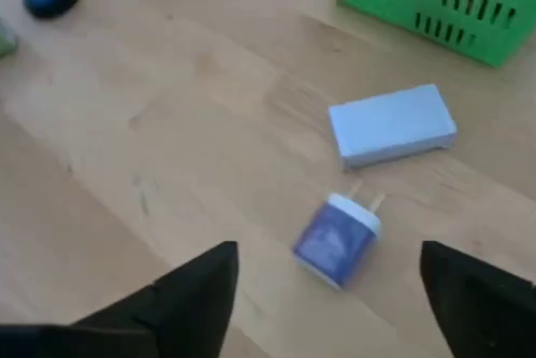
(1) Suppose a toy car drives from the pale blue block seen at (392, 125) straight to the photo's left side. Does it have to cross the middle of the photo?
Solution: Yes.
(2) Would pulling the pale blue block seen at (392, 125) to the left bring it closer to the centre of the photo?
Solution: Yes.
